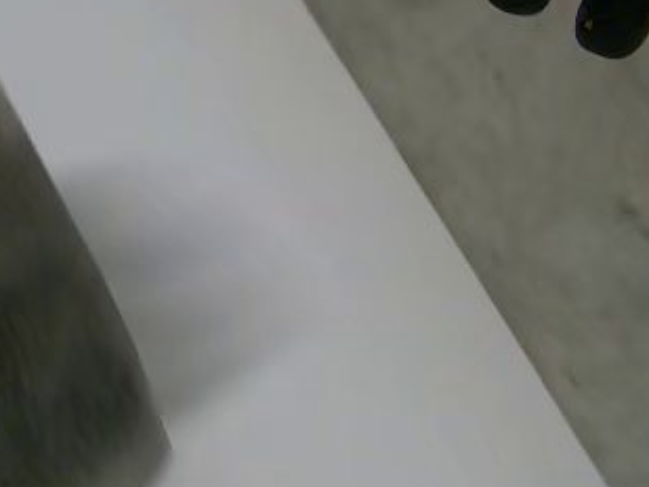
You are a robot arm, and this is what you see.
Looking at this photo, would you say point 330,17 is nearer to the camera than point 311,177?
No.

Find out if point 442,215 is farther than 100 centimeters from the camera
No.

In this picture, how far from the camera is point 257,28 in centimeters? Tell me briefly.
48.8 centimeters.

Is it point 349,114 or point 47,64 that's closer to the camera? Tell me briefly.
Going with point 47,64.

